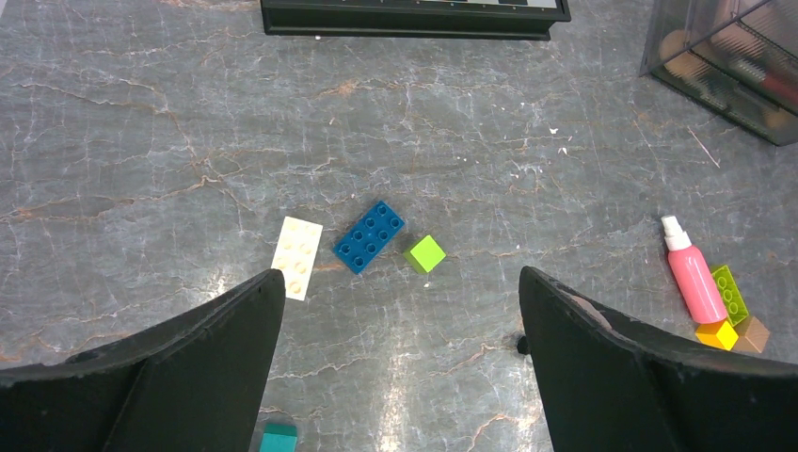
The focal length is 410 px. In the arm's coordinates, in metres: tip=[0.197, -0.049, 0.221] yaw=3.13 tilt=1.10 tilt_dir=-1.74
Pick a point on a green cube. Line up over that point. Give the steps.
Green cube: pixel (424, 254)
Where the gripper would land: (330, 294)
Error right in the image ≈ 0.078 m
Error up in the image ≈ 0.034 m
Image right, in the arm's axes = (cos(yaw), sin(yaw)) = (cos(3.13), sin(3.13)) = (-1.000, 0.012)
Image up, in the arm's axes = (-sin(yaw), cos(yaw)) = (-0.012, -1.000)
Move = error right · image right + error up · image up = 0.078 · (-1.000, 0.012) + 0.034 · (-0.012, -1.000) = (-0.078, -0.033) m
New position = tip + move = (0.197, -0.049) + (-0.078, -0.033) = (0.119, -0.082) m
Distance to move = √((-0.078)² + (-0.033)²) = 0.085 m
Lined up already (within 0.02 m)? 0.085 ≥ 0.02, so no
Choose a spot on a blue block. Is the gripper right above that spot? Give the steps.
Blue block: pixel (380, 223)
Where the gripper would land: (330, 294)
Error right in the image ≈ 0.041 m
Error up in the image ≈ 0.062 m
Image right, in the arm's axes = (cos(yaw), sin(yaw)) = (cos(3.13), sin(3.13)) = (-1.000, 0.012)
Image up, in the arm's axes = (-sin(yaw), cos(yaw)) = (-0.012, -1.000)
Move = error right · image right + error up · image up = 0.041 · (-1.000, 0.012) + 0.062 · (-0.012, -1.000) = (-0.042, -0.062) m
New position = tip + move = (0.197, -0.049) + (-0.042, -0.062) = (0.155, -0.111) m
Distance to move = √((-0.042)² + (-0.062)²) = 0.075 m
Lined up (within 0.02 m)? 0.075 ≥ 0.02, so no
